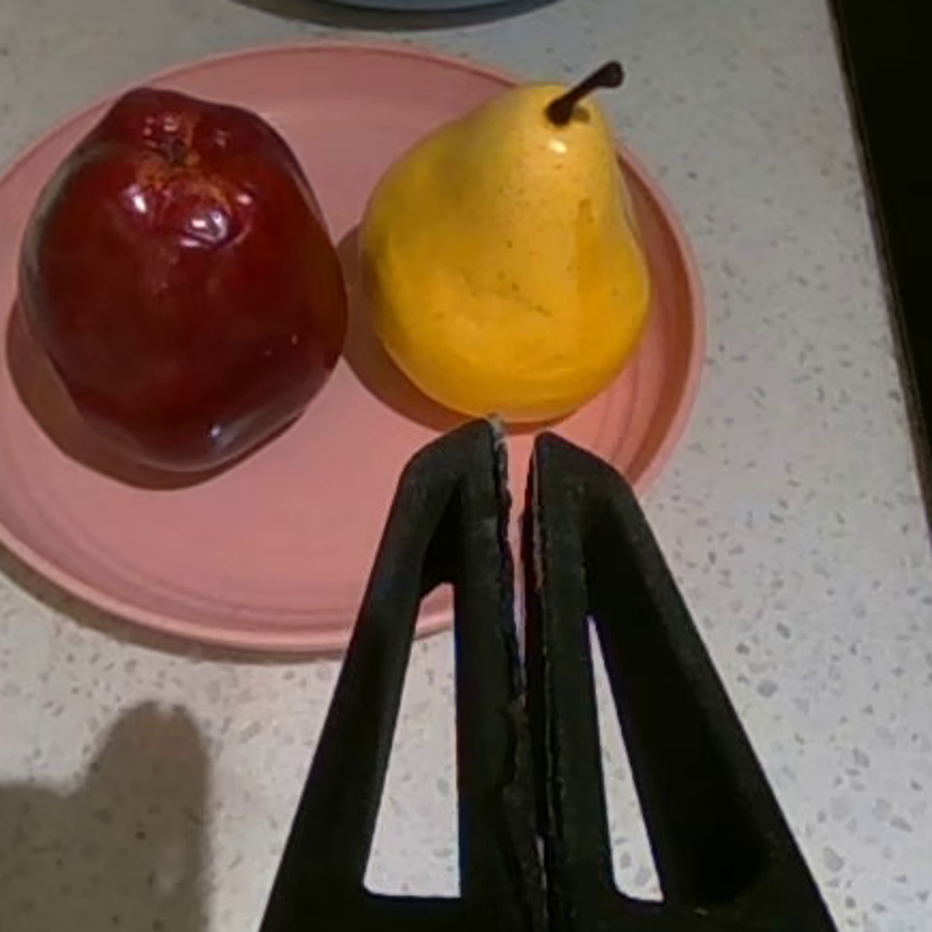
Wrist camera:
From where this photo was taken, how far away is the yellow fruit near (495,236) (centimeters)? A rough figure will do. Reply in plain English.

From where the picture was taken, the yellow fruit near (495,236) is about 31 centimeters away.

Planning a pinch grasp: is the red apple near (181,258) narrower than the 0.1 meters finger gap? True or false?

true

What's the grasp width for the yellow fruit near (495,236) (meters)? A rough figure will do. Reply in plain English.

Width-wise, the yellow fruit near (495,236) comes in at 0.06 meters.

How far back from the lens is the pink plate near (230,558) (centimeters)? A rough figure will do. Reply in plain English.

The depth of the pink plate near (230,558) is 34 centimeters.

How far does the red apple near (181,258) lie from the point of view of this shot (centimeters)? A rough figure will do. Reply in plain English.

The depth of the red apple near (181,258) is 29 centimeters.

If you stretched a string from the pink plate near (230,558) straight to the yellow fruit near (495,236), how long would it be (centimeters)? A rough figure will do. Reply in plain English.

distance from the pink plate near (230,558) to the yellow fruit near (495,236) is roughly 10 centimeters

